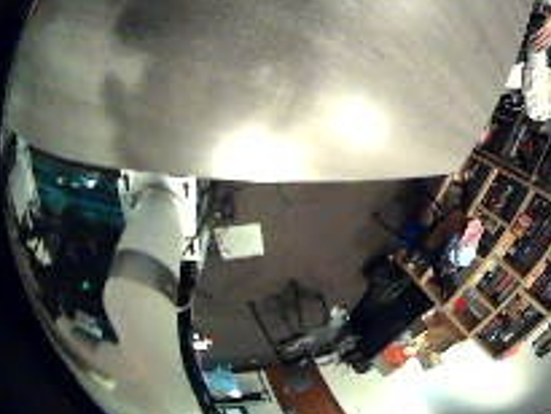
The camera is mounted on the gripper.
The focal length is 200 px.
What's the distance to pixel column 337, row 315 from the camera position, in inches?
96.6 inches.
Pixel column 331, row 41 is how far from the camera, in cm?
15.5 centimeters.
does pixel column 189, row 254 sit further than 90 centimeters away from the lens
No.
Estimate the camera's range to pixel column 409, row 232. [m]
1.710 meters.
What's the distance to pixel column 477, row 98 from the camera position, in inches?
8.0 inches.
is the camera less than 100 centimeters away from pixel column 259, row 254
No.
